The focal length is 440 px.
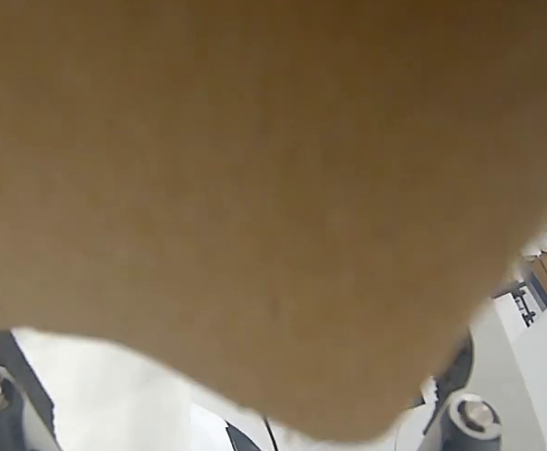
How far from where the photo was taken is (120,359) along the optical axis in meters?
0.414

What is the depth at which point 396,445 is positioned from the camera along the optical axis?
45.8 cm

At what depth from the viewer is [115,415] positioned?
37.2 centimetres

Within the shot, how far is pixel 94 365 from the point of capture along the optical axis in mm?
382

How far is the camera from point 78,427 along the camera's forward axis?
33.2cm
